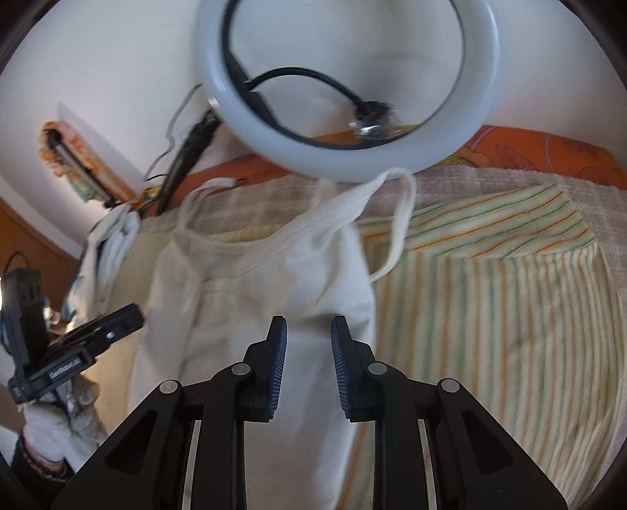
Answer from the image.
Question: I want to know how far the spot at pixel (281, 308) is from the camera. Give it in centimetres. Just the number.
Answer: 13.5

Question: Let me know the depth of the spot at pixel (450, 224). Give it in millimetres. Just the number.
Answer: 128

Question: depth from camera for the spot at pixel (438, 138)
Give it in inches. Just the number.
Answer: 5.0

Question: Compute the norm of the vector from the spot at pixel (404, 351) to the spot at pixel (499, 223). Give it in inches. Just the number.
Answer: 3.9

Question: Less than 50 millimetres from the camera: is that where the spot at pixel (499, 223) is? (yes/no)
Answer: No

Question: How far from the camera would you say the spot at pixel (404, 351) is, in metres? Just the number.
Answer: 0.108

